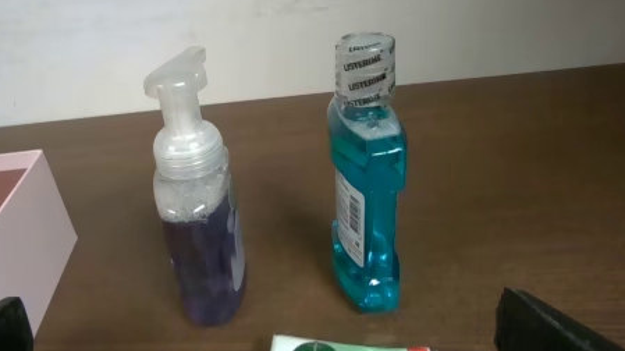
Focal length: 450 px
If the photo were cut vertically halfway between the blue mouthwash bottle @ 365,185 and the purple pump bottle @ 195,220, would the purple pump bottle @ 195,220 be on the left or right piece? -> Left
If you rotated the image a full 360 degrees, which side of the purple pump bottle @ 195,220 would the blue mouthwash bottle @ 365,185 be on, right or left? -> Right
